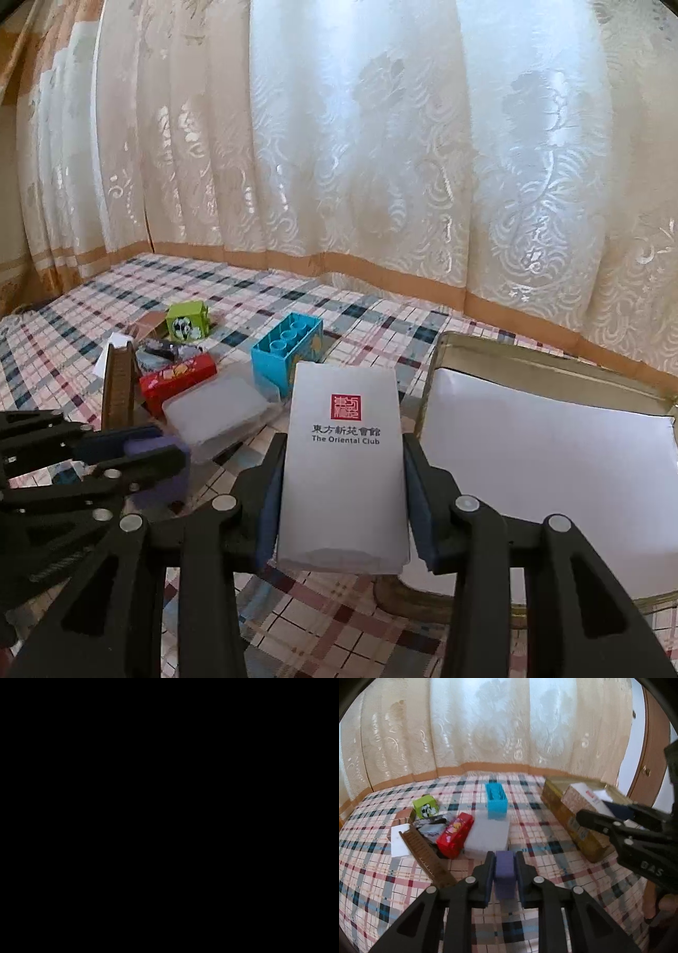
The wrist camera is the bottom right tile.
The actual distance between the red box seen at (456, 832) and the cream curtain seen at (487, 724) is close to 30.2 cm.
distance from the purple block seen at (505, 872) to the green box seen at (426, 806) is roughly 18.6 cm
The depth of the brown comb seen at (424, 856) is 12.7 cm.
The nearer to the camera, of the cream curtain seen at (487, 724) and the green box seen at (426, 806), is the green box.
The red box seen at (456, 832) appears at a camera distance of 15.4 cm.
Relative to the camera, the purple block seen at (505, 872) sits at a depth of 9.9 cm.
